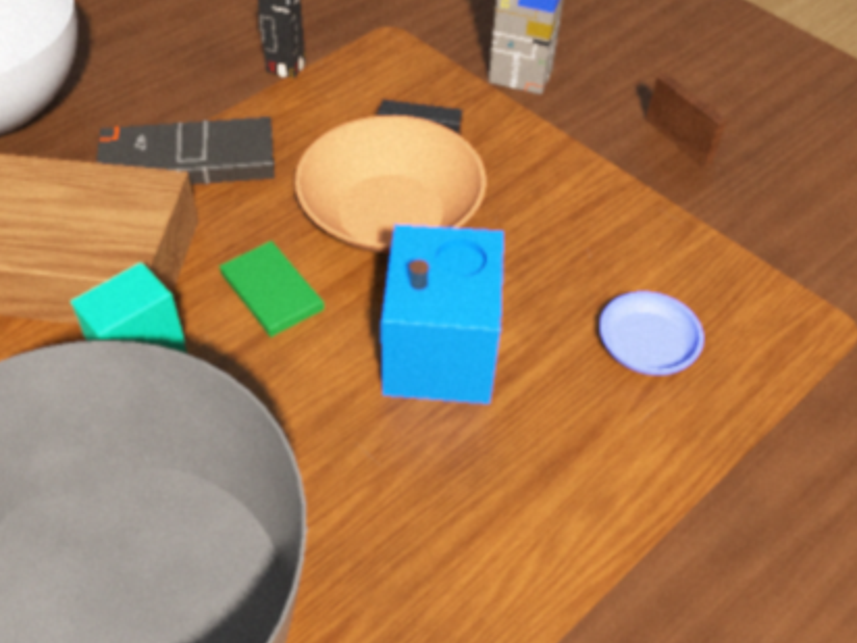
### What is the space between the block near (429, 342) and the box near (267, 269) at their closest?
3.9 centimeters

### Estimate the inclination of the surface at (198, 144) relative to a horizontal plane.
0 degrees

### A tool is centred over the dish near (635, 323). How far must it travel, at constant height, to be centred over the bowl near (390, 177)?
17.5 centimeters

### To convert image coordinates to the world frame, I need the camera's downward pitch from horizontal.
51 degrees

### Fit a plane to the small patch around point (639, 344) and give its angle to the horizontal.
0 degrees

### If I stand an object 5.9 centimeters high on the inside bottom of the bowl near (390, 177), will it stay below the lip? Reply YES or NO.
NO

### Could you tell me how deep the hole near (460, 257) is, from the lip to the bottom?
0.6 centimeters

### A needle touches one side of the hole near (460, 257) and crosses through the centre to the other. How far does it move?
2.6 centimeters

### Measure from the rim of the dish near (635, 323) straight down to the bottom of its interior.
0.9 centimeters

